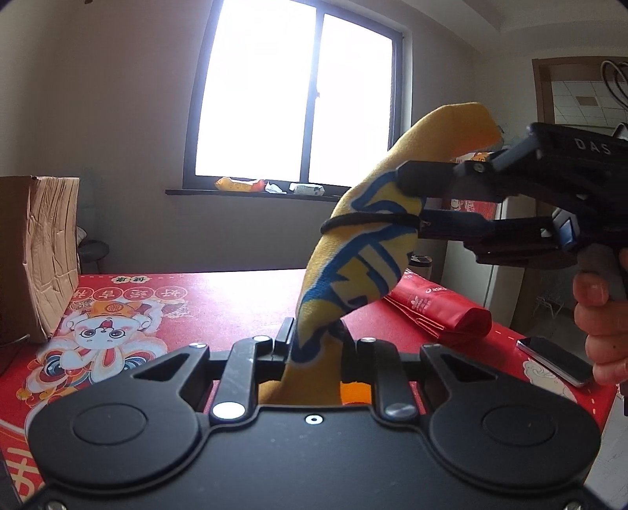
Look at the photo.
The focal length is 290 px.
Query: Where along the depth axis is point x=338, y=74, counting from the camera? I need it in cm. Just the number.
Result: 172
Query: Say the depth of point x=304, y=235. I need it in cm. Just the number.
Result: 173
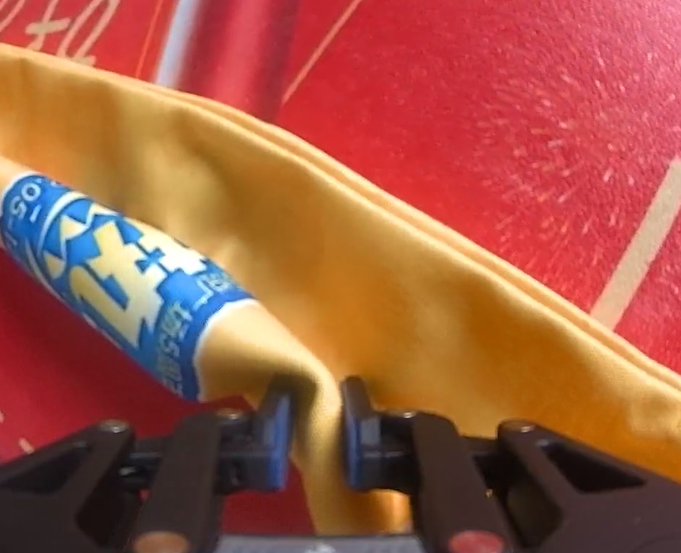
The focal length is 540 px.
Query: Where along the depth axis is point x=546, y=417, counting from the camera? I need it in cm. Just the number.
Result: 13
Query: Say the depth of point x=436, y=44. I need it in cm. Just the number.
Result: 19
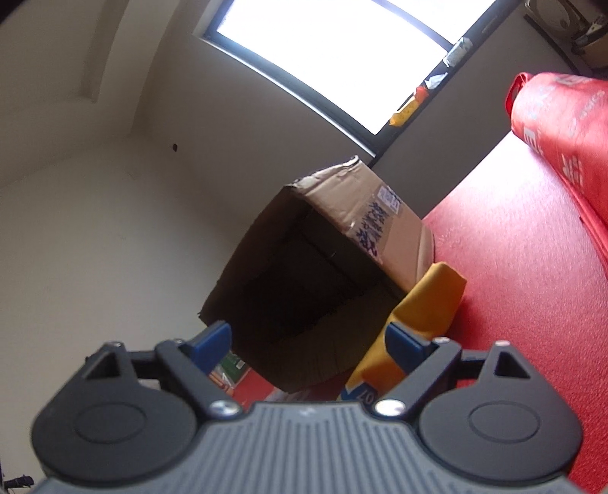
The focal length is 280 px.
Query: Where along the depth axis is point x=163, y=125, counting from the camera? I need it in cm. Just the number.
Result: 173
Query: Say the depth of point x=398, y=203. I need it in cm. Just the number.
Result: 43
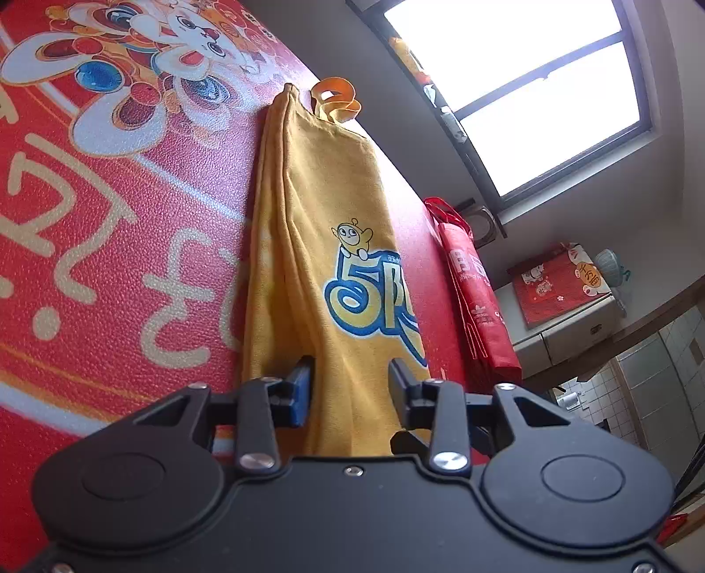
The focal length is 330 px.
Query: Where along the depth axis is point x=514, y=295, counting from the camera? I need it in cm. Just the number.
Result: 193
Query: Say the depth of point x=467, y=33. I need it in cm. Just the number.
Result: 114
